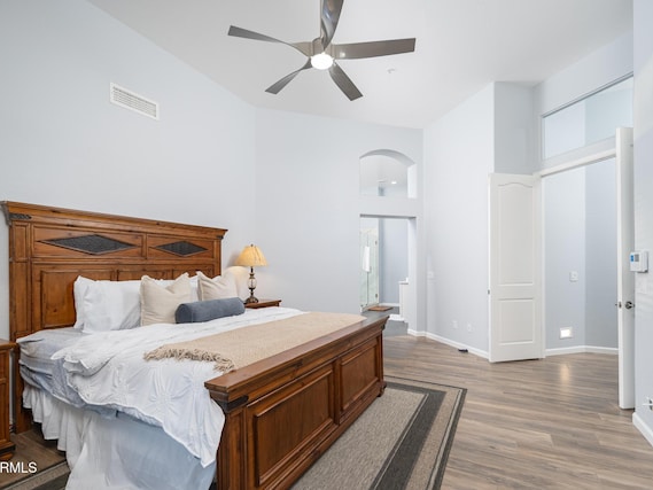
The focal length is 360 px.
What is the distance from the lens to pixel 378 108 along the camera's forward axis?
516cm

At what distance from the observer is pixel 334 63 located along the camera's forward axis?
2.87 metres

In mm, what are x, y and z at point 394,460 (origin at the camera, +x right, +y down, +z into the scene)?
(412, 1318, 2208)

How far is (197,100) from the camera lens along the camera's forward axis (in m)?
4.18

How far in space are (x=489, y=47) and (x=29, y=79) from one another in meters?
4.11

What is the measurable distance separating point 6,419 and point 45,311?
0.77 m

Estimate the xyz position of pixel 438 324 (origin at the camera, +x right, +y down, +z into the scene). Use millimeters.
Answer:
(1727, 1217, 5570)

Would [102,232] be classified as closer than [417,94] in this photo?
Yes

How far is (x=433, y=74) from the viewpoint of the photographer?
167 inches

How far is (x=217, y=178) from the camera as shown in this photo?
446 cm

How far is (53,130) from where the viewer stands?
2.78m

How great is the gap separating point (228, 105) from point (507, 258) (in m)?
4.03

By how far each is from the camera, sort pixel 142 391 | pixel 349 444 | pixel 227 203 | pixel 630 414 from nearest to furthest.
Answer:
pixel 142 391, pixel 349 444, pixel 630 414, pixel 227 203

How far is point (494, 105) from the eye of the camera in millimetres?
4492

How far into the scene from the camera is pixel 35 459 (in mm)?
2173

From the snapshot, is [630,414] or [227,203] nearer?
[630,414]

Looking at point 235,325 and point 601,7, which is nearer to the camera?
point 235,325

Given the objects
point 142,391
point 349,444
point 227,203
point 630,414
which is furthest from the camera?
point 227,203

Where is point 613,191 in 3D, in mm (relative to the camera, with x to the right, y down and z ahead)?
(3733, -703, 4747)

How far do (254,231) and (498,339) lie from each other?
3.46 meters

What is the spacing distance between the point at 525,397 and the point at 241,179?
160 inches

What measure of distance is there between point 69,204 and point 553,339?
559 cm

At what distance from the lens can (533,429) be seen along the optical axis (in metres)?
2.64
